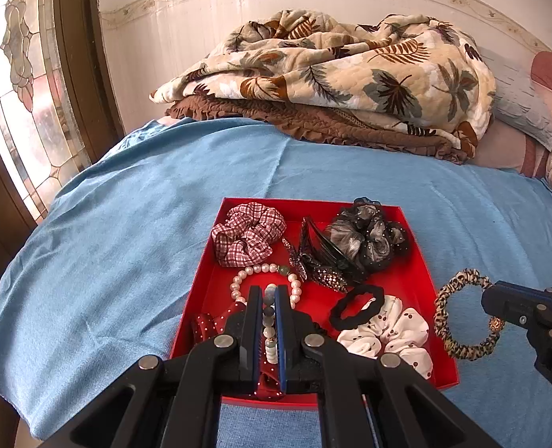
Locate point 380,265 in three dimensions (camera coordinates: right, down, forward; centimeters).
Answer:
(10.8, 4.2, 23.1)

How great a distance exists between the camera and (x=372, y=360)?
70 mm

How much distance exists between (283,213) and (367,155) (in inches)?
11.63

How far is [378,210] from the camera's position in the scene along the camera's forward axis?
27.1 cm

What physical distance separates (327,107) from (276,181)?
10.19 inches

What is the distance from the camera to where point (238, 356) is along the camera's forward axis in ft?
0.246

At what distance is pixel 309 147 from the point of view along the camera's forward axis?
0.519 meters

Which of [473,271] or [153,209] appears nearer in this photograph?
[473,271]

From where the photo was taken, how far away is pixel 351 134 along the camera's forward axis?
52.0 centimetres

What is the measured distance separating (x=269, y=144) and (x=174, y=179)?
218 millimetres

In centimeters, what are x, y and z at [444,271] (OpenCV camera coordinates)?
(21.9, 6.0, 25.8)

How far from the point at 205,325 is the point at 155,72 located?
1072 mm

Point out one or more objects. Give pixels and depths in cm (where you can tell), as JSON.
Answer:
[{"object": "red tray", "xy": [410, 278], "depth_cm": 24.6}, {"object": "plaid scrunchie", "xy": [249, 233], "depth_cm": 25.7}, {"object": "white dotted scrunchie", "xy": [394, 334], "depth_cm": 17.5}, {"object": "leopard scrunchie", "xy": [465, 316], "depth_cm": 20.5}, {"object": "bead bracelet", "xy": [270, 320]}, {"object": "black hair tie", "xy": [357, 306]}]

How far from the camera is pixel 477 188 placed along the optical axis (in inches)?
15.78

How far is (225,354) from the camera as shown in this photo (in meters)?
0.072

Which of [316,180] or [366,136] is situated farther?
[366,136]

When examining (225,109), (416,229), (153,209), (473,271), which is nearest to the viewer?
(473,271)

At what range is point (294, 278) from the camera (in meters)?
0.248
